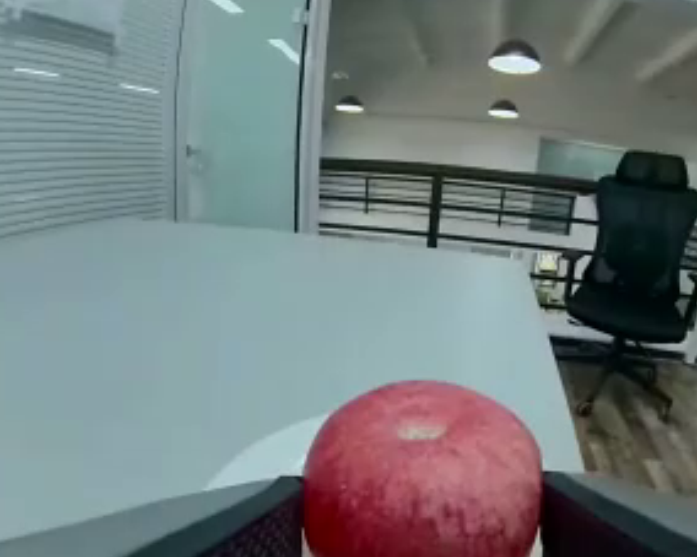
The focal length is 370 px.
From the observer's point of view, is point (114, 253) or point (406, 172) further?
point (406, 172)

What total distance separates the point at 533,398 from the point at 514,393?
0.013m

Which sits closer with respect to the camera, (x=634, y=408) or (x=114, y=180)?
(x=114, y=180)

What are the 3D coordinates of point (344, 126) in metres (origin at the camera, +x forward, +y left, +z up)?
(4.644, 0.091, 1.951)

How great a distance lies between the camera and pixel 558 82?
3636 millimetres

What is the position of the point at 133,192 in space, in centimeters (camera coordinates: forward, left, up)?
(108.6, 65.5, 25.9)

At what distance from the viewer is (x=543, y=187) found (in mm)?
1896

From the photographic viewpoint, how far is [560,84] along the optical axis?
3632 millimetres

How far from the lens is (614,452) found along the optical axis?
1.040 meters

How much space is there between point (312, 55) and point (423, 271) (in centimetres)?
189.1

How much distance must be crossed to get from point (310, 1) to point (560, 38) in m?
3.080

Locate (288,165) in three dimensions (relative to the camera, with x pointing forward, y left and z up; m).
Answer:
(2.009, 0.335, 0.609)

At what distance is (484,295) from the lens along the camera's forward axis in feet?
1.358

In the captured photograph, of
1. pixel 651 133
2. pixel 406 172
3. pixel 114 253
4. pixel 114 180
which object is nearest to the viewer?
pixel 114 253

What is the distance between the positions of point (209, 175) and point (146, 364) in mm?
1344

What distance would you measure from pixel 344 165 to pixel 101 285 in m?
2.129

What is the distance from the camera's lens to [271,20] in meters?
1.595

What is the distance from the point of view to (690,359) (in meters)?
1.566

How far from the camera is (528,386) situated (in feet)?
0.712

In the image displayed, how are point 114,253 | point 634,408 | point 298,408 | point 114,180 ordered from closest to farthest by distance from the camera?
point 298,408 < point 114,253 < point 114,180 < point 634,408

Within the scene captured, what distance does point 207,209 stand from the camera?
4.777ft

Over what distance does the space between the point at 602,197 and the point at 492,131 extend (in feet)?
9.270

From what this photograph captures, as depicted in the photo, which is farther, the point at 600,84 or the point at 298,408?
the point at 600,84
